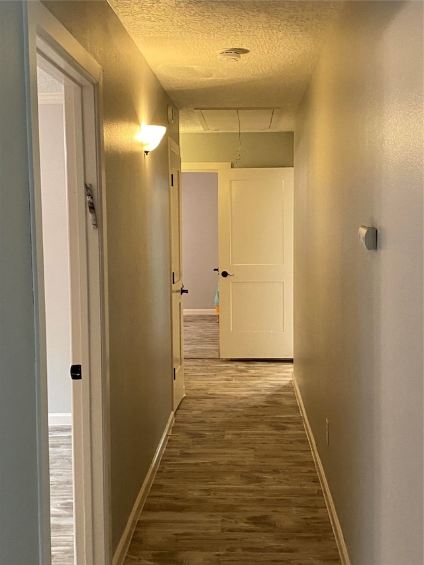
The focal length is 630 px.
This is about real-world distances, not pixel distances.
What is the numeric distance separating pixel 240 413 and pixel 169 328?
0.98 metres

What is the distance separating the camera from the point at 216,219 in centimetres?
1027

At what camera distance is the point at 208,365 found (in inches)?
267

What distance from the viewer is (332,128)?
3.06 metres

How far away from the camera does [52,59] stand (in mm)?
1938

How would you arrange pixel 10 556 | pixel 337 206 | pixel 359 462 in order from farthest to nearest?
pixel 337 206
pixel 359 462
pixel 10 556

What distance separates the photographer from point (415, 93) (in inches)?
58.9

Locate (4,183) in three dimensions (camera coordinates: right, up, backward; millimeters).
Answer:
(-463, 222, -1407)

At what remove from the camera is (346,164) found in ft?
8.50

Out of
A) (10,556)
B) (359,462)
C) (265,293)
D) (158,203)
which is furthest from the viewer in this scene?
(265,293)

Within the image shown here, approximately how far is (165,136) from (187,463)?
7.34 feet

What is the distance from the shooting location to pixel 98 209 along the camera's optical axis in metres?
2.41

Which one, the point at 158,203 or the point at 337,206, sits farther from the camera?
the point at 158,203

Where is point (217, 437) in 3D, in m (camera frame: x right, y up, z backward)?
(0.04, -1.11, -4.51)

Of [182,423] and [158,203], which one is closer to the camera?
[158,203]

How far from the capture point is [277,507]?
11.0ft

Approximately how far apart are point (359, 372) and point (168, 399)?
257 cm

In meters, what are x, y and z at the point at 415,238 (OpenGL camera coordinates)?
(0.49, 0.11, -1.52)

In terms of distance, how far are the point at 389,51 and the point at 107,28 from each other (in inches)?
51.1

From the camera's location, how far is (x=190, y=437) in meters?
4.53

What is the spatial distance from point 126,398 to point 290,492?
3.90 feet

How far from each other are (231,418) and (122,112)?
2794 mm

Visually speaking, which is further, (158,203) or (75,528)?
(158,203)
